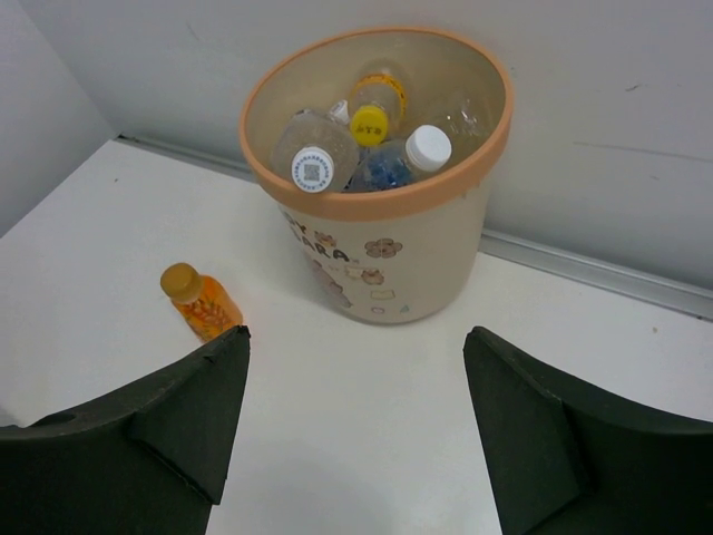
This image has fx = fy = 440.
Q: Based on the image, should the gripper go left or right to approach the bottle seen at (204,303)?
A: left
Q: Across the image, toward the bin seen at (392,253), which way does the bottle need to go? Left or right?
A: right
